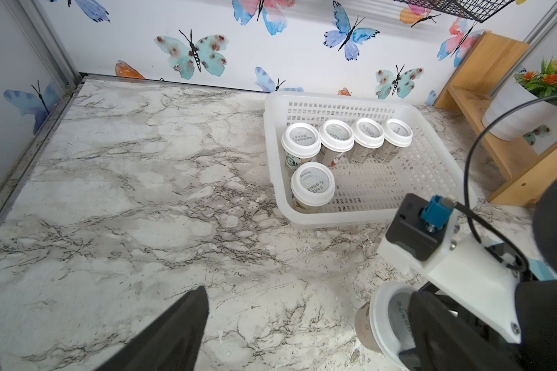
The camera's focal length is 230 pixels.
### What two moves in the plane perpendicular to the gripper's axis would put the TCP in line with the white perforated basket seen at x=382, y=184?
Go 16.3 cm right and 15.1 cm down.

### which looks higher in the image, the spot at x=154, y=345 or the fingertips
The fingertips are higher in the image.

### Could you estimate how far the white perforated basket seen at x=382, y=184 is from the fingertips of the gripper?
Something like 42.6 cm.

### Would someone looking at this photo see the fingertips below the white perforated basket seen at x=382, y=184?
Yes.

